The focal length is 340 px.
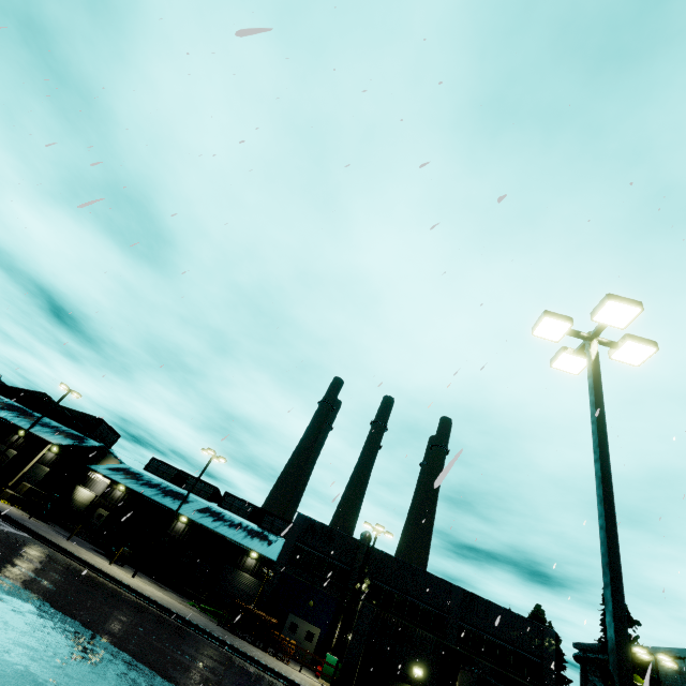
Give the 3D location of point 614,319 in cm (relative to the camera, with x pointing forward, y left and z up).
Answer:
(749, -594, 50)

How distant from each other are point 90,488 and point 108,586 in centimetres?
2700

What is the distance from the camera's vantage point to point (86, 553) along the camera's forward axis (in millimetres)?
24562

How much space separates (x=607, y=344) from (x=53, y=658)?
14.8 m

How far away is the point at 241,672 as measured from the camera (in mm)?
15883

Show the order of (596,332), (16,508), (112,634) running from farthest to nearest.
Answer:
(16,508), (112,634), (596,332)

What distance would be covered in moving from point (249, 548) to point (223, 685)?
2323 cm

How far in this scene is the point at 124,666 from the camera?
9680mm

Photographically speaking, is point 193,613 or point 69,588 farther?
point 193,613

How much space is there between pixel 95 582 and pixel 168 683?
12037mm

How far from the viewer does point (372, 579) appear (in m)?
31.7

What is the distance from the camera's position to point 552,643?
96.6ft

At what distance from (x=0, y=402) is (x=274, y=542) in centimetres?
3612

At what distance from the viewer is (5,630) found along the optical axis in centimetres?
809

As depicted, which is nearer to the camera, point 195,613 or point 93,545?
point 195,613

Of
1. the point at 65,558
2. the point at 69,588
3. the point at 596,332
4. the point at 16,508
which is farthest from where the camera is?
the point at 16,508

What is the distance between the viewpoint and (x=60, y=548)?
2170 centimetres

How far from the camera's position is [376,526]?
87.4 feet

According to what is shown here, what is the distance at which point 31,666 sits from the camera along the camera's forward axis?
7188 mm

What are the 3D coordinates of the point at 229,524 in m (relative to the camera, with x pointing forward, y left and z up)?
(38.19, 12.59, -20.23)

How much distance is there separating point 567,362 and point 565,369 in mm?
254

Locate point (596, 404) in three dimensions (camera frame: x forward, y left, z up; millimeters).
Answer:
(6859, -5070, -1233)

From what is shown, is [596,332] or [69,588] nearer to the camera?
[596,332]
